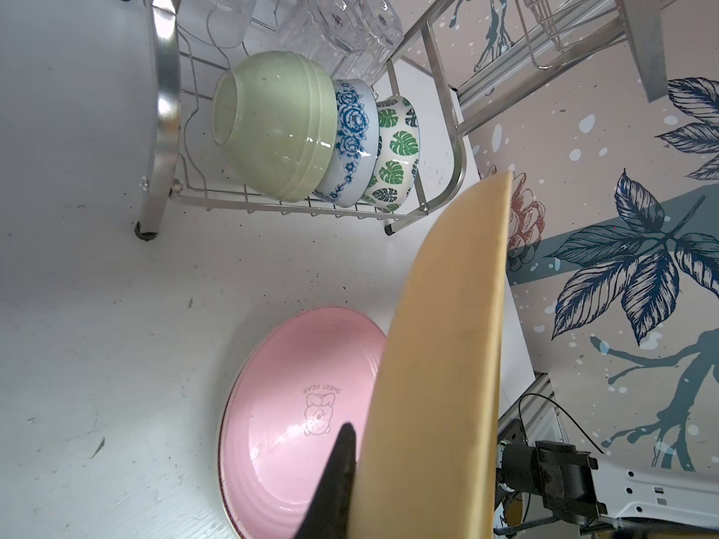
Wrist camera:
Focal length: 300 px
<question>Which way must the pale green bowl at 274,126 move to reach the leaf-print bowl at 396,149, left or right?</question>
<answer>right</answer>
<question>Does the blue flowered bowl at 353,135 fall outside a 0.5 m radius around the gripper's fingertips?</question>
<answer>no</answer>
